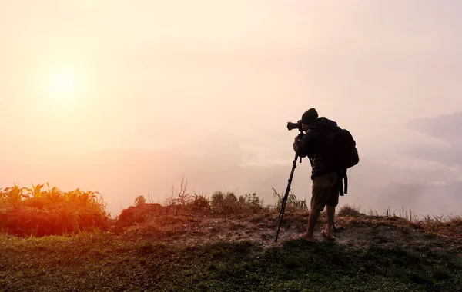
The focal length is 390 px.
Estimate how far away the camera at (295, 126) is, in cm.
821.9
